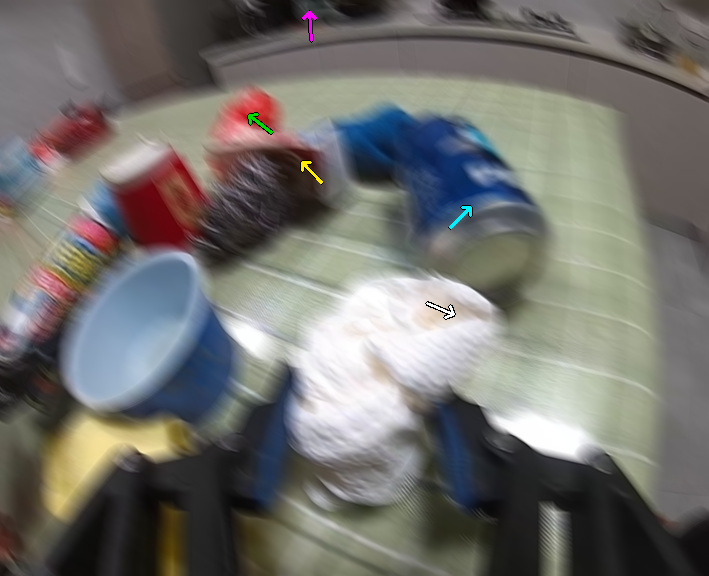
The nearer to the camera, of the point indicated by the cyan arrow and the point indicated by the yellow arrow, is the point indicated by the cyan arrow.
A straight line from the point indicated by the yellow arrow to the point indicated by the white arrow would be 0.142 m long.
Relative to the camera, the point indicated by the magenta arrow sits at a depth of 1.504 m.
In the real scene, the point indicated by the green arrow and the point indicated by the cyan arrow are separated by 0.235 m, point to point.
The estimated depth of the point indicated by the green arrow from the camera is 0.267 m.
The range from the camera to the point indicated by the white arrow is 0.104 m.
